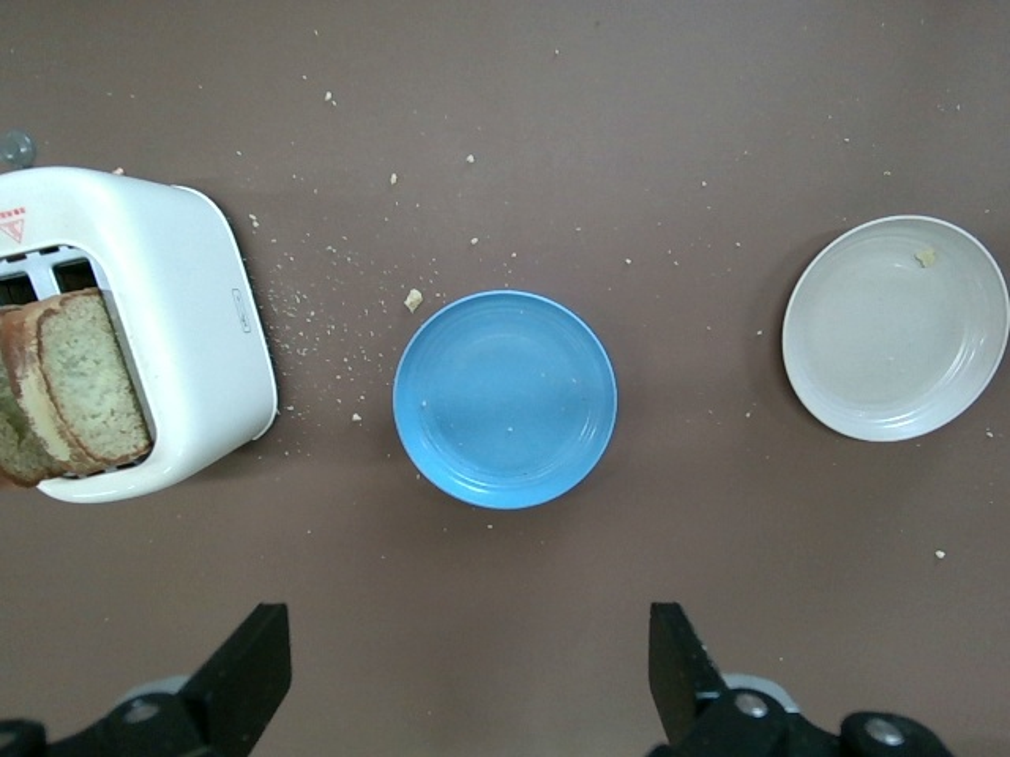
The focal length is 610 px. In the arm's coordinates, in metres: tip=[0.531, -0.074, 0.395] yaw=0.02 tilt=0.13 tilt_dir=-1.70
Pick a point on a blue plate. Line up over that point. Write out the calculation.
Blue plate: at (502, 387)
Going straight down, the gripper lands at: (507, 360)
Offset right in the image: about -0.004 m
Offset up in the image: about -0.024 m
Image right, in the arm's axes = (cos(yaw), sin(yaw)) = (cos(0.02), sin(0.02)) = (1.000, 0.020)
Image up, in the arm's axes = (-sin(yaw), cos(yaw)) = (-0.020, 1.000)
Move = offset right * image right + offset up * image up = -0.004 * (1.000, 0.020) + (-0.024) * (-0.020, 1.000) = (-0.004, -0.024) m
New position = tip + move = (0.531, -0.074) + (-0.004, -0.024) = (0.527, -0.098) m
Length of the move = sqrt((-0.004)^2 + (-0.024)^2) = 0.024 m
Already lined up (within 0.02 m)? 0.024 >= 0.02, so no
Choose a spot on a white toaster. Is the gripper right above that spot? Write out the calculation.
White toaster: at (79, 227)
Going straight down, the gripper lands at: (507, 360)
Offset right in the image: about -0.263 m
Offset up in the image: about 0.117 m
Image right, in the arm's axes = (cos(yaw), sin(yaw)) = (cos(0.02), sin(0.02)) = (1.000, 0.020)
Image up, in the arm's axes = (-sin(yaw), cos(yaw)) = (-0.020, 1.000)
Move = offset right * image right + offset up * image up = -0.263 * (1.000, 0.020) + 0.117 * (-0.020, 1.000) = (-0.265, 0.112) m
New position = tip + move = (0.531, -0.074) + (-0.265, 0.112) = (0.266, 0.038) m
Length of the move = sqrt((-0.265)^2 + 0.112^2) = 0.288 m
Lined up (within 0.02 m)? 0.288 >= 0.02, so no
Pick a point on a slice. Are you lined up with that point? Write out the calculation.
Slice: at (65, 363)
Going straight down, the gripper lands at: (507, 360)
Offset right in the image: about -0.266 m
Offset up in the image: about 0.035 m
Image right, in the arm's axes = (cos(yaw), sin(yaw)) = (cos(0.02), sin(0.02)) = (1.000, 0.020)
Image up, in the arm's axes = (-sin(yaw), cos(yaw)) = (-0.020, 1.000)
Move = offset right * image right + offset up * image up = -0.266 * (1.000, 0.020) + 0.035 * (-0.020, 1.000) = (-0.267, 0.030) m
New position = tip + move = (0.531, -0.074) + (-0.267, 0.030) = (0.264, -0.044) m
Length of the move = sqrt((-0.267)^2 + 0.030^2) = 0.269 m
Lined up (within 0.02 m)? 0.269 >= 0.02, so no
